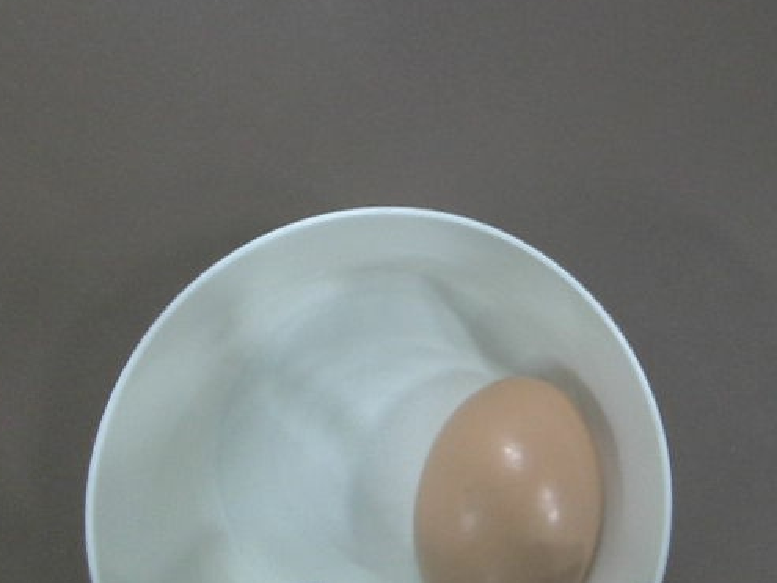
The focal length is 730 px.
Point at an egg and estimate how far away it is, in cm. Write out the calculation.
Pixel: (510, 486)
Edge pixels: (419, 484), (600, 484)
Size in pixels = 600 − 419 = 181 px
True size ≈ 4.2 cm
Distance from the camera = focal length × true size / size in pixels = 730 × 4.2 / 181 = 16.9 cm
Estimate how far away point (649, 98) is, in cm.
21.3
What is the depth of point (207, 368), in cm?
17.6
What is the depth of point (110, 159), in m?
0.196
